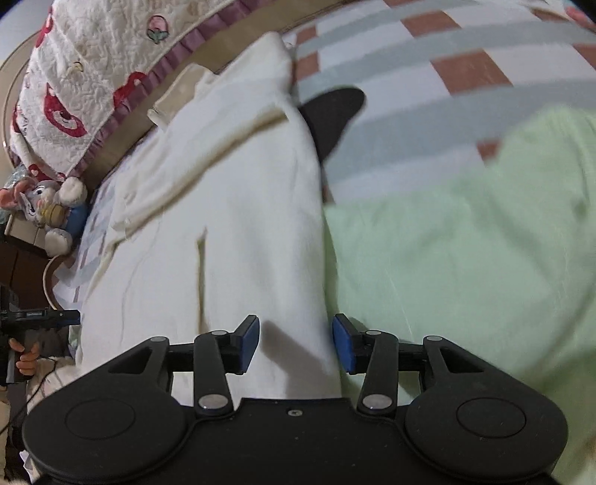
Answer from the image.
What's the camera depth reading for the point at (335, 172), in mm?
I'd say 238 mm.

Quick one: depth of the point at (103, 455), in mm?
That's 32 mm.

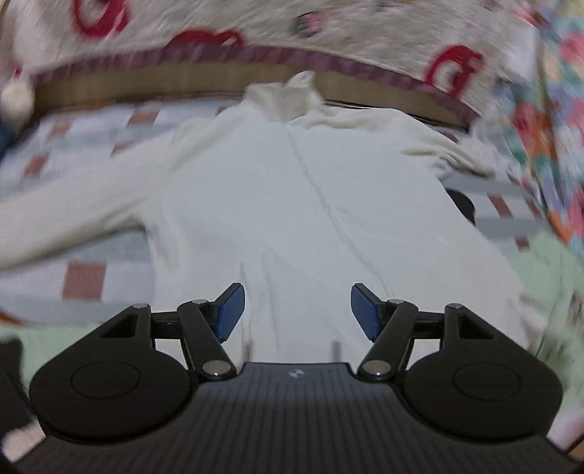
What's the camera depth reading for the point at (373, 147), in mm?
I'd say 524 mm.

Quick one: depth of the point at (253, 370), in mm?
That's 60 mm.

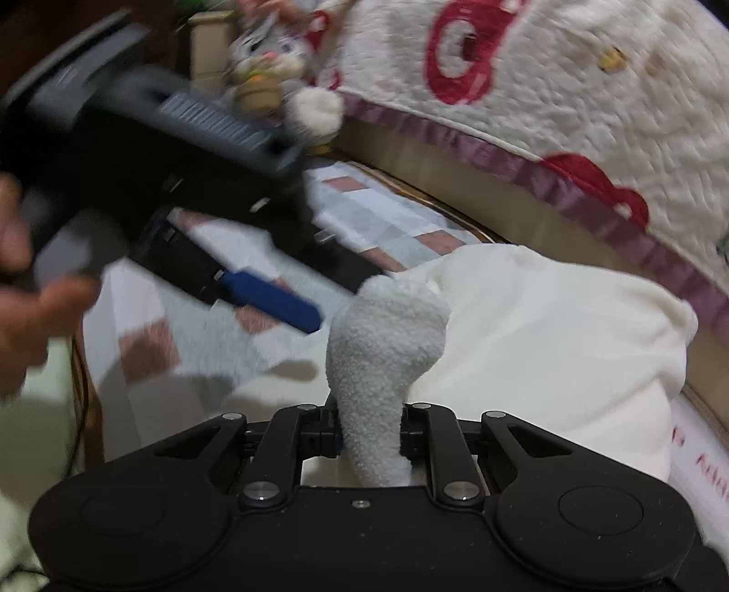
What's the camera depth reading for the point at (581, 189), in mm?
I'd say 350 mm.

Quick one: depth of the point at (171, 385), in mm?
That's 255 mm.

